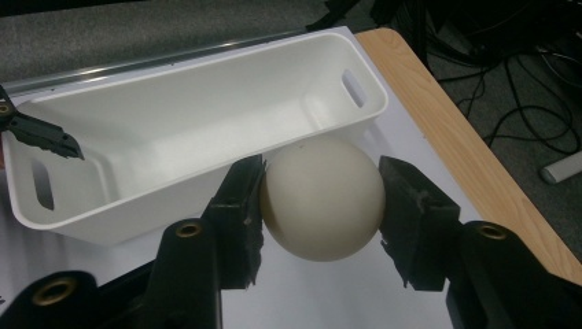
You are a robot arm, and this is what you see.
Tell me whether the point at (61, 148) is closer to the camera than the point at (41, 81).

Yep

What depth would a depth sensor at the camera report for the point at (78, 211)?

About 9 inches

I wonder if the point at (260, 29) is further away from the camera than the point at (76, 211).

Yep

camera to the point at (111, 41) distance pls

About 47 inches

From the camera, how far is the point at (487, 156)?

About 15 inches

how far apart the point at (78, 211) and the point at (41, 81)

About 45 inches

